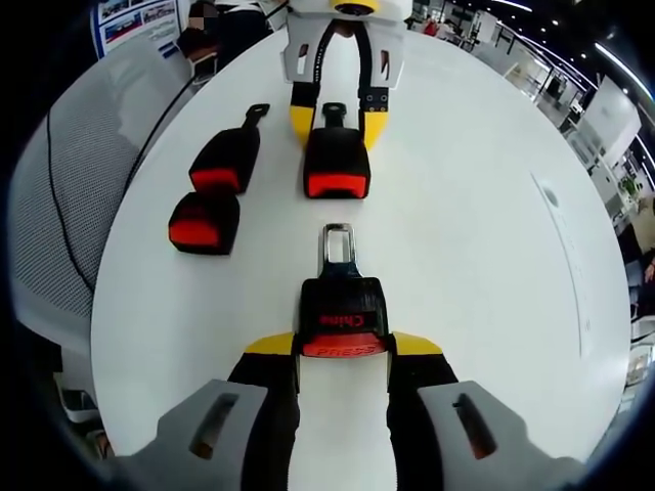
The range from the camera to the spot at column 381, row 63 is 136 millimeters.
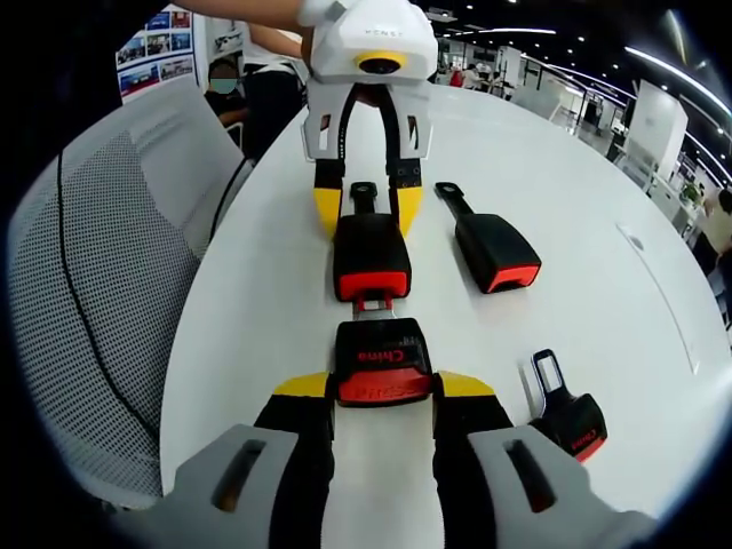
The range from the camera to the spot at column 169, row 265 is 203 millimeters.
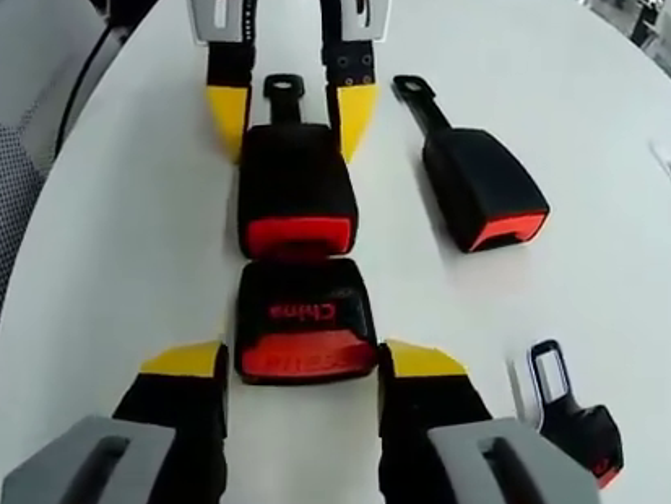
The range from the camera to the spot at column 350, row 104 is 169 millimeters.
